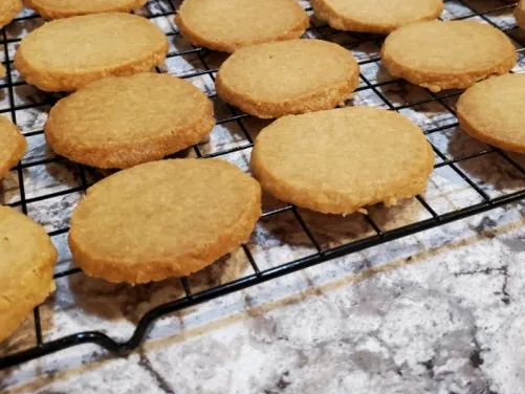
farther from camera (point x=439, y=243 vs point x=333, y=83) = Point x=333, y=83.
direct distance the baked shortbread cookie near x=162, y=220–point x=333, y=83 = 10.6 centimeters.
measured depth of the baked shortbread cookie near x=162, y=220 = 35.7 centimeters.
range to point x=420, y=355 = 33.6 centimeters.
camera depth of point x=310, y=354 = 33.6 centimeters.
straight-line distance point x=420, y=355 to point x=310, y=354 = 3.3 centimeters.
